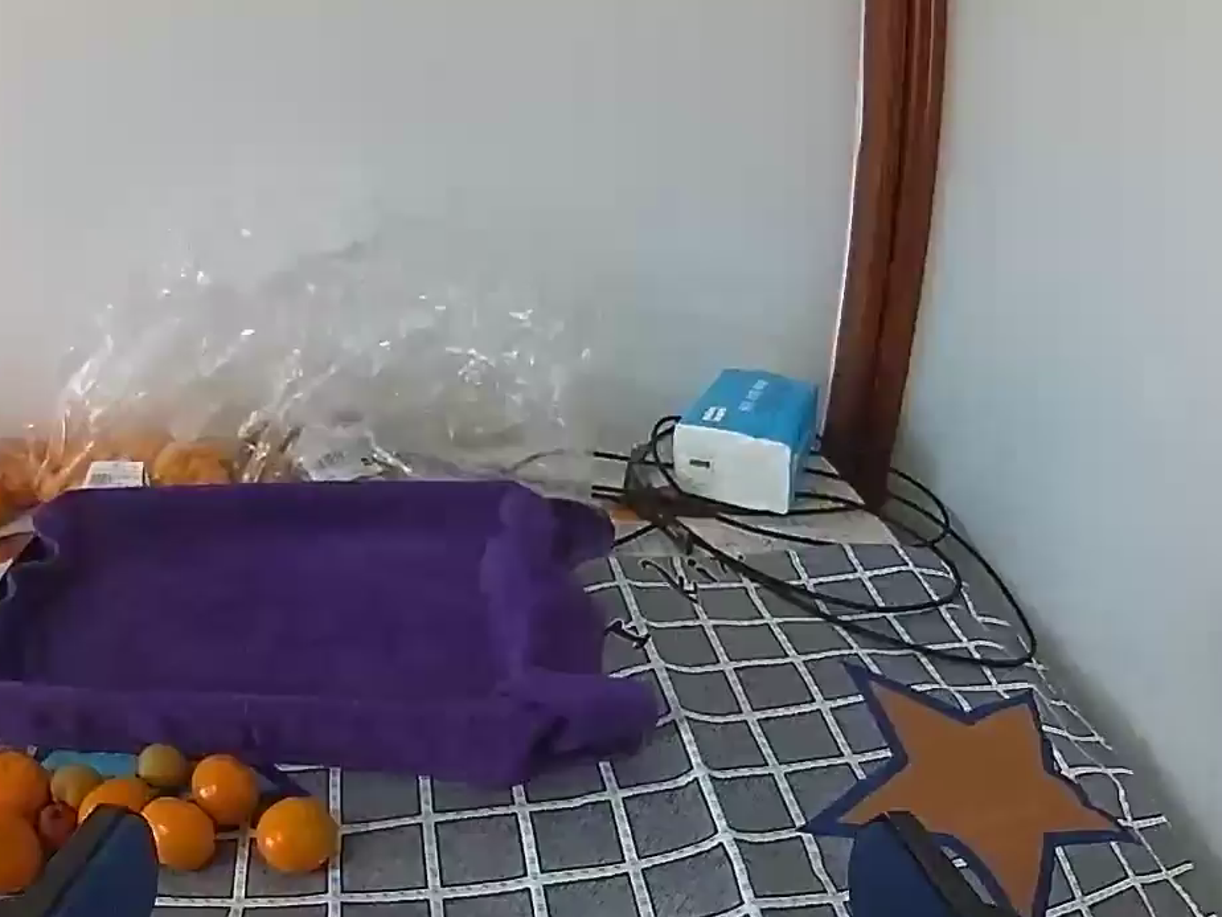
Which word should go in the gap of 'in real life, the blue-white box at (741,446) is ___ than the purple towel at (286,625)', bigger or smaller?

smaller

When sorting by increasing size, is it an error if the purple towel at (286,625) comes later than the blue-white box at (741,446)?

no

